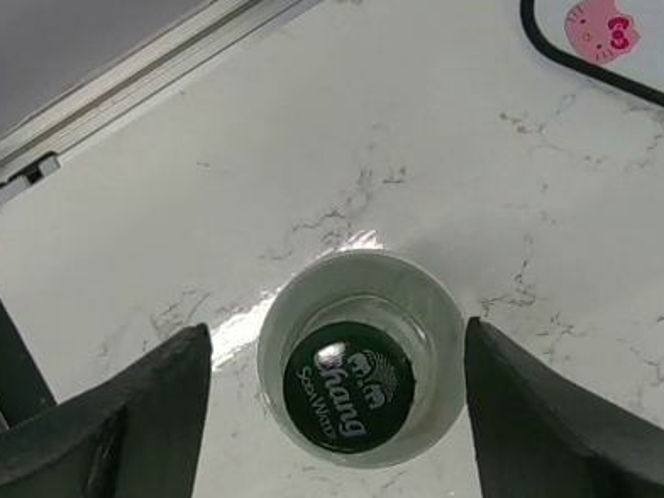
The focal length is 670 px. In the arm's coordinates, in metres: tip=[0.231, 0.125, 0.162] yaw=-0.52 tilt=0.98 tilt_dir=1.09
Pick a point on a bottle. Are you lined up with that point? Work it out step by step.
Bottle: pixel (359, 346)
Spot straight below the gripper: (334, 343)
Error right in the picture ≈ 0.006 m
Error up in the picture ≈ 0.000 m
Picture right, in the arm's axes = (cos(yaw), sin(yaw)) = (cos(-0.52), sin(-0.52)) = (0.868, -0.497)
Picture up, in the arm's axes = (-sin(yaw), cos(yaw)) = (0.497, 0.868)
Move = error right × picture right + error up × picture up = 0.006 × (0.868, -0.497) + 0.000 × (0.497, 0.868) = (0.005, -0.003) m
New position = tip + move = (0.231, 0.125) + (0.005, -0.003) = (0.236, 0.122) m
Distance to move = √(0.005² + (-0.003)²) = 0.006 m
Lined up (within 0.02 m)? 0.006 < 0.02, so yes
